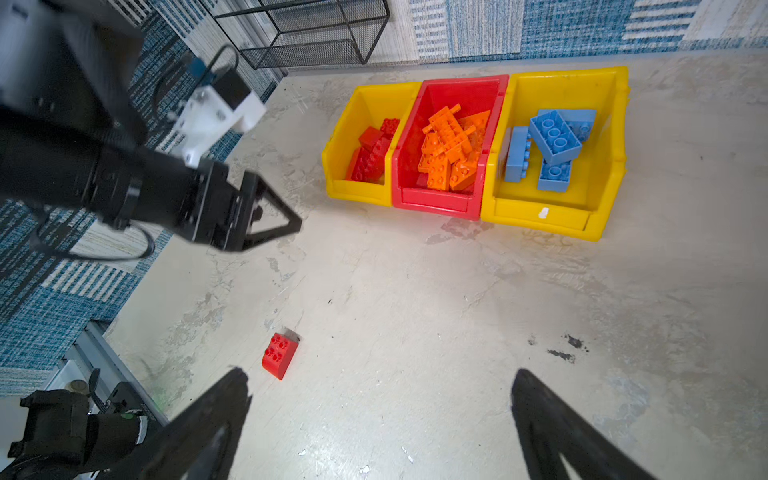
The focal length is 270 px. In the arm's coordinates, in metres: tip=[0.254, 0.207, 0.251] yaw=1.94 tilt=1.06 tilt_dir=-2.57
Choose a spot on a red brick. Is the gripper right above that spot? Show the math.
Red brick: pixel (279, 355)
Where the gripper would land: (456, 406)
Gap right in the picture ~ -0.218 m
Gap up in the picture ~ 0.058 m
Picture right, in the arm's axes = (cos(yaw), sin(yaw)) = (cos(1.94), sin(1.94)) = (-0.361, 0.933)
Picture up, in the arm's axes = (-sin(yaw), cos(yaw)) = (-0.933, -0.361)
Move = gap right * picture right + gap up * picture up = -0.218 * (-0.361, 0.933) + 0.058 * (-0.933, -0.361) = (0.025, -0.224) m
Goal = tip + move = (0.254, 0.207) + (0.025, -0.224) = (0.279, -0.017) m
Distance to move = sqrt(0.025**2 + (-0.224)**2) = 0.225 m
Lined up (within 0.02 m)? 0.225 >= 0.02, so no
